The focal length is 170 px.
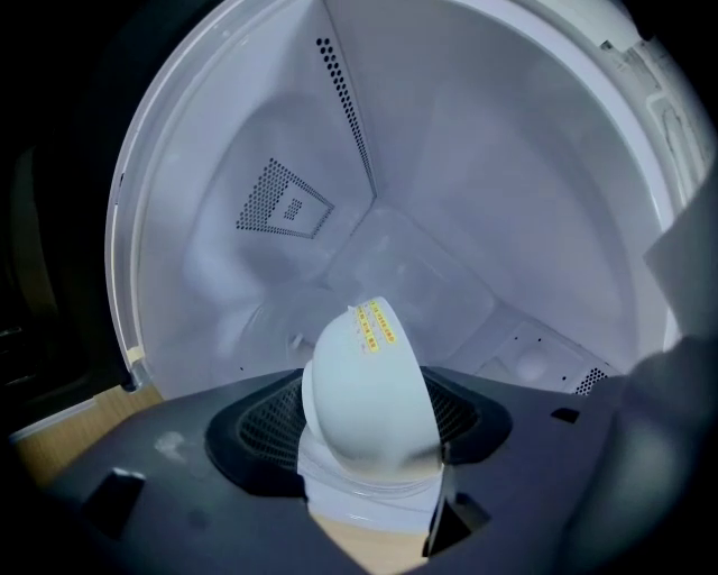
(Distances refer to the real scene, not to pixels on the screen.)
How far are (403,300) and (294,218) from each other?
20.7 cm

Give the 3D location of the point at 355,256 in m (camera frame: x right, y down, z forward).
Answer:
(-0.010, -0.048, 0.282)

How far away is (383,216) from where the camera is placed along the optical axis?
260 mm

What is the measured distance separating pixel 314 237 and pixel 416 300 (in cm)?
18.8

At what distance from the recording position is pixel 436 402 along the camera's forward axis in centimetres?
6.7

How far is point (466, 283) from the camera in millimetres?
245

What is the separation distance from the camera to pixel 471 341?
23.9cm

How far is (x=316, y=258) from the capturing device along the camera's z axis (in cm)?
23.6

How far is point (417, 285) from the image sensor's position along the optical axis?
27.1 centimetres

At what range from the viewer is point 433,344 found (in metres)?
0.27

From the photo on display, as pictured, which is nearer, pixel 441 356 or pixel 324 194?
pixel 324 194

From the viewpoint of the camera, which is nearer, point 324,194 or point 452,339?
point 324,194

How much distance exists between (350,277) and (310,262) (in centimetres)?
8.2

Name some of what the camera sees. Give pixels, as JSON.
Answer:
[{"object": "white bowl", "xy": [361, 383]}]

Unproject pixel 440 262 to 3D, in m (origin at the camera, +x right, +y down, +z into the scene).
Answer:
(0.126, -0.036, 0.254)

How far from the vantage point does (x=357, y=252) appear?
11.03 inches
